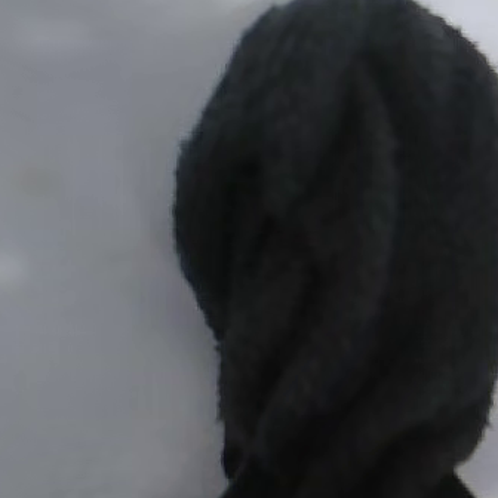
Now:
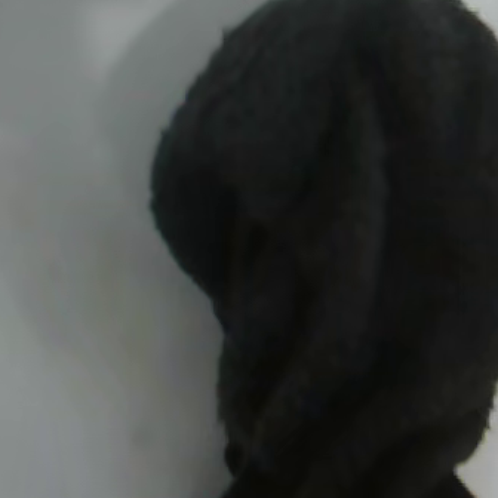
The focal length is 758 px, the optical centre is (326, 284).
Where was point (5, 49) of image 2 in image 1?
out of view
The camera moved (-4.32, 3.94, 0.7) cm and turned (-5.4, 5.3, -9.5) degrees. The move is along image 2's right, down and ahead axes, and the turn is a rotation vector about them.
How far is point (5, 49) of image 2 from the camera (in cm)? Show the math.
Same point in image 1: out of view, so can't triangulate
Depth by eye ≈ 12.4 cm
